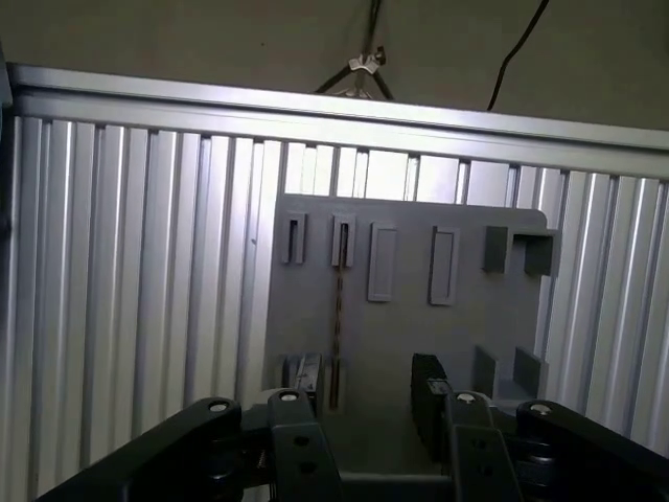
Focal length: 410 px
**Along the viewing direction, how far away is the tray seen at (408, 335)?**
About 12.5 inches from the camera.

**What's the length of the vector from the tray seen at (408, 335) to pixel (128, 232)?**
Straight line: 9.0 inches.

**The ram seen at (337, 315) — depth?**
I'd estimate 12.3 inches.

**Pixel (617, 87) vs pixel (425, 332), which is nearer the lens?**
Going with pixel (425, 332).

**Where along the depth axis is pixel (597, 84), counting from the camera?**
41.6 inches or so.

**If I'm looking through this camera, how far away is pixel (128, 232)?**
I'd estimate 12.3 inches.

